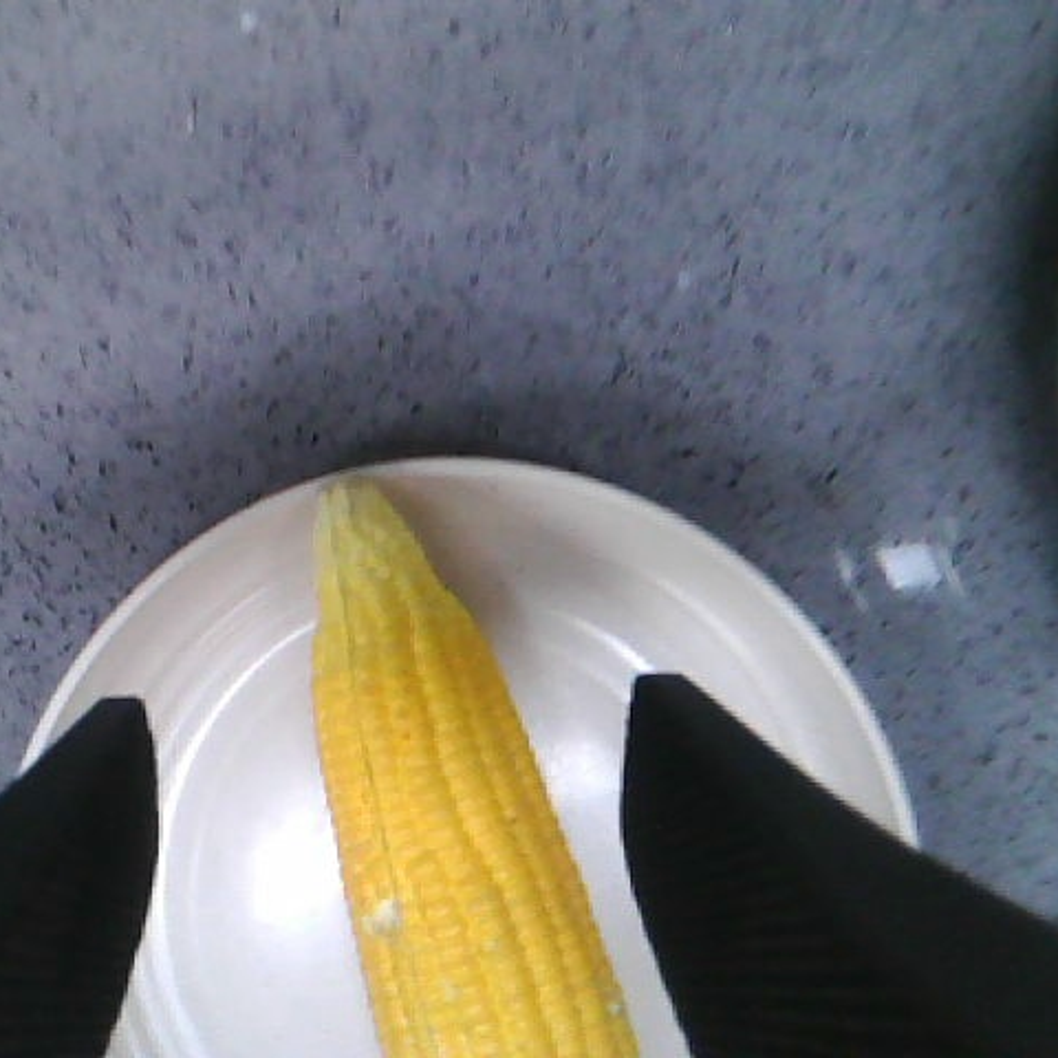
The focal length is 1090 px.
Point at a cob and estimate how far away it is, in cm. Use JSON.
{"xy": [481, 948], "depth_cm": 18.3}
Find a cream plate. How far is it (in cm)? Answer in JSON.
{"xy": [594, 589], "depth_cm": 24.5}
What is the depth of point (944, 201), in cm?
25.7
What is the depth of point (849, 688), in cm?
22.8
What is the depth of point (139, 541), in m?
0.260
